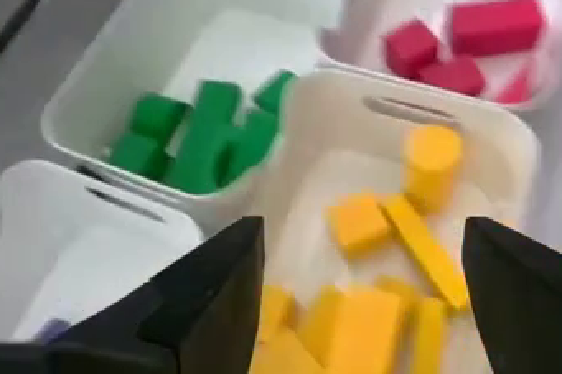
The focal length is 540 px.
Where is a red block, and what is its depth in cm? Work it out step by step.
Pixel: (495, 25)
Endpoints: (450, 33), (542, 20)
Apparent span = √((542 − 450)² + (33 − 20)²) = 93 px
True span ≈ 6.1 cm
Depth = focal length × true span / apparent span = 540 × 6.1 / 93 = 35.4 cm
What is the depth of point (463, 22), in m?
0.37
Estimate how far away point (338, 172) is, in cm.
36.2
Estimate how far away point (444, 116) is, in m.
0.30
